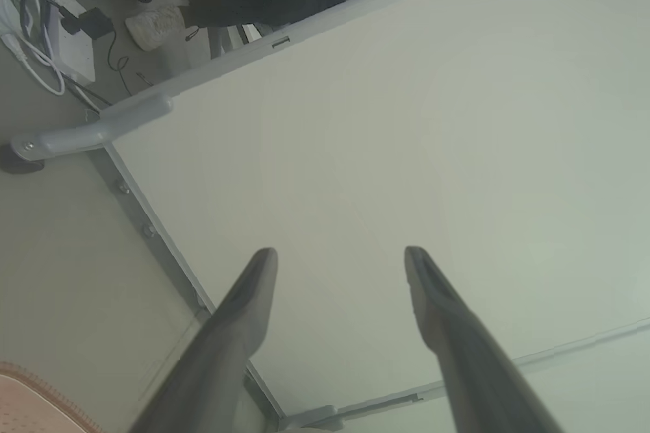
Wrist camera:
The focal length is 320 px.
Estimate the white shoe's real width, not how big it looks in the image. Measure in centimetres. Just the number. 11.7
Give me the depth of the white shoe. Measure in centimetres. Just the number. 108.1
